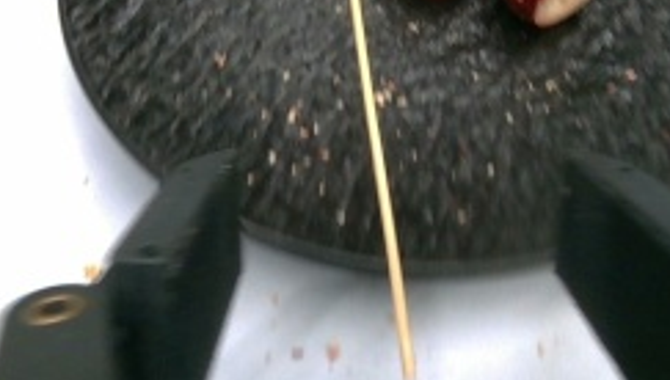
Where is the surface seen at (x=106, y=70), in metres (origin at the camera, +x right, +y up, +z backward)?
(-0.060, 0.032, -0.155)

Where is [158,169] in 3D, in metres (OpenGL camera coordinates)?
(-0.042, 0.005, -0.143)

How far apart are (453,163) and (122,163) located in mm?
92

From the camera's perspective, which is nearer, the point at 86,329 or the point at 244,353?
the point at 86,329

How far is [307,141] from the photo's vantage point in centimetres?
15.8

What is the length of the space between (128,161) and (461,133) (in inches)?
3.69

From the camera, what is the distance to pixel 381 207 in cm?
14.7

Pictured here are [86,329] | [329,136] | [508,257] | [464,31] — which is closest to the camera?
[86,329]

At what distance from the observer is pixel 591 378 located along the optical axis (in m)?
0.150

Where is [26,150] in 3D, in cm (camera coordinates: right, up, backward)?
(-8.8, 1.2, -17.0)

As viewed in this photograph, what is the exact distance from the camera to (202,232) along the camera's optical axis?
0.263 ft

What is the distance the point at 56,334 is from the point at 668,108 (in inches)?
6.31

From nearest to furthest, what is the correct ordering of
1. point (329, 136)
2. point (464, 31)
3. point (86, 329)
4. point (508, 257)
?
point (86, 329)
point (508, 257)
point (329, 136)
point (464, 31)

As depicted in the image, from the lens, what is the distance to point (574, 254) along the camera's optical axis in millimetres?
96

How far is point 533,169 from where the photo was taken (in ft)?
0.509

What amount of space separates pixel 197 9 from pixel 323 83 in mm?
45

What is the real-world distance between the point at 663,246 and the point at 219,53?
128 mm

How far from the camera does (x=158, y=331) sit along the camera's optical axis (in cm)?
7.0

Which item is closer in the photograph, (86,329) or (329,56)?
(86,329)

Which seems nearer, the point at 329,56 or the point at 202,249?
the point at 202,249

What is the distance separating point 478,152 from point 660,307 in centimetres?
8.7

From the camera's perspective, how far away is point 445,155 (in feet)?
0.521

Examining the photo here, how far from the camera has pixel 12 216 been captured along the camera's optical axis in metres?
0.162
